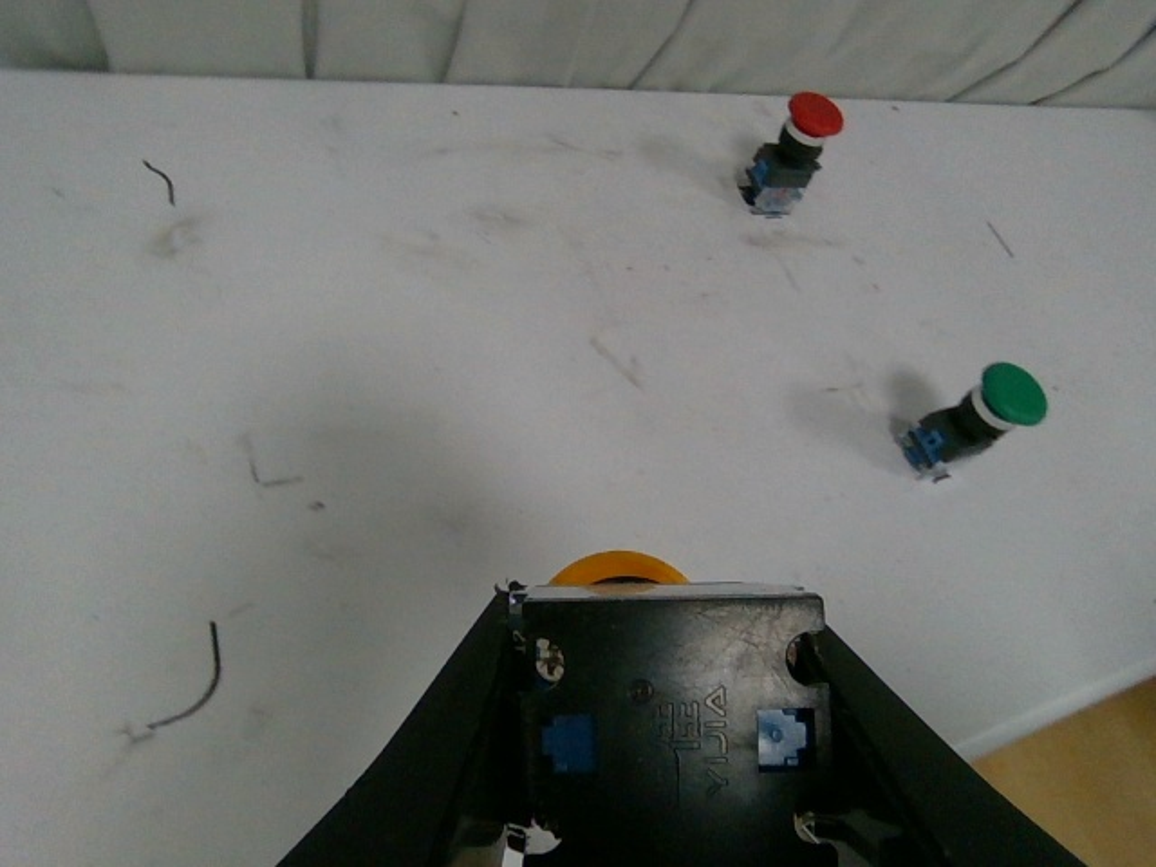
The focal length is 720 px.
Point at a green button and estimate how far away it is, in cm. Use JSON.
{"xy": [1014, 392], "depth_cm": 37.4}
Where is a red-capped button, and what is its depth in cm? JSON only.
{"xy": [817, 116], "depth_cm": 45.1}
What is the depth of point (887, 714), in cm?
7.4
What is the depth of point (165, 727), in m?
0.263
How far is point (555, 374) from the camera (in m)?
0.390
